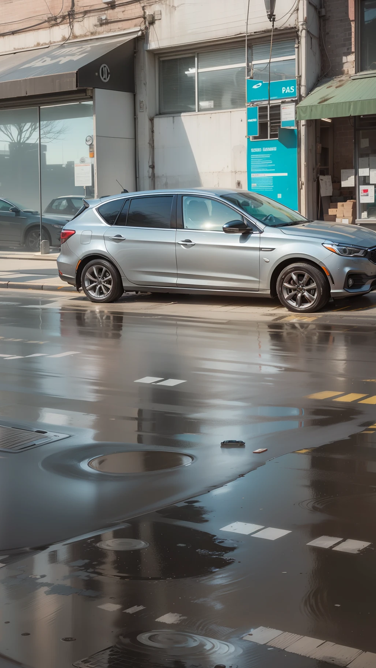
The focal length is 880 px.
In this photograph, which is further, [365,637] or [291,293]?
[291,293]

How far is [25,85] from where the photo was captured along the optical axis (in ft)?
72.2

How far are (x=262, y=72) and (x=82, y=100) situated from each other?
4.88m

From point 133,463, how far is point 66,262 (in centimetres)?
958

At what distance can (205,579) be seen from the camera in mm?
3717

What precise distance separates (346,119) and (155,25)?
533 centimetres

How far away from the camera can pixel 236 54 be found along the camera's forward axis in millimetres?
20282

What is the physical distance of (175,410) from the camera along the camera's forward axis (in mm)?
6925

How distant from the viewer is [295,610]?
339 centimetres

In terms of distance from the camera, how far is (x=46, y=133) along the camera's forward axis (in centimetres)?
2311

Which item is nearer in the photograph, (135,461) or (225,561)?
(225,561)

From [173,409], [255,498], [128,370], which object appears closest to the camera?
[255,498]

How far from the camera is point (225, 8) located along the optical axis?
19919 millimetres

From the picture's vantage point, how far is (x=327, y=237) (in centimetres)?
1245

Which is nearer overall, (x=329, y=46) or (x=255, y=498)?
(x=255, y=498)

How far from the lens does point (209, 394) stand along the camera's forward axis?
746cm

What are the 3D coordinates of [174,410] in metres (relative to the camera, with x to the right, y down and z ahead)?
(-0.10, 0.60, 6.92)

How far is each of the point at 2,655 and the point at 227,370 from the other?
18.4 ft

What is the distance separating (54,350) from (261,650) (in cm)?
713

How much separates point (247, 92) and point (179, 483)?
52.1 ft

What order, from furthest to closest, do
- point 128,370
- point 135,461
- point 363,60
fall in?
point 363,60, point 128,370, point 135,461

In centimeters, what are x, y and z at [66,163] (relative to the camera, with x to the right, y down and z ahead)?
(-312, -440, 2272)

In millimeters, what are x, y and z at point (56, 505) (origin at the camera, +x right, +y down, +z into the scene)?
(-709, 926, 4779)
